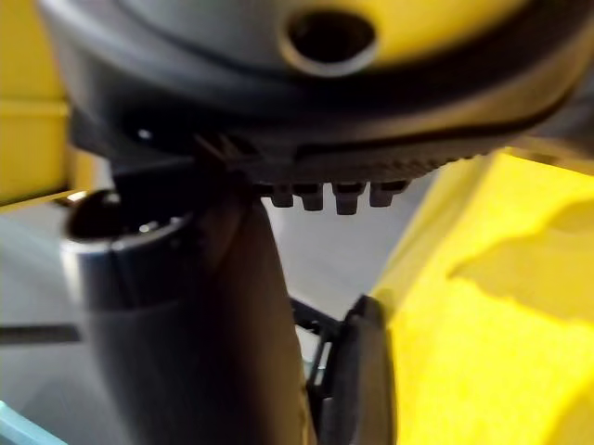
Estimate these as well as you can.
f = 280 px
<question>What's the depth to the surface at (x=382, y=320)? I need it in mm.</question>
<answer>The depth is 312 mm.</answer>
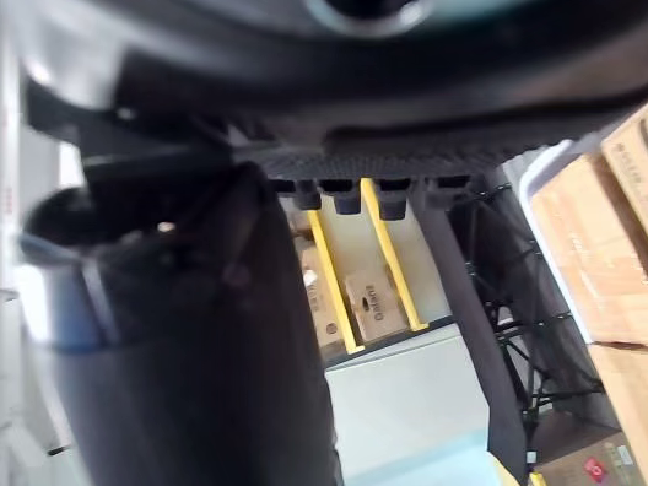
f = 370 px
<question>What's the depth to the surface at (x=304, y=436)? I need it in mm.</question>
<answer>The depth is 70 mm.</answer>
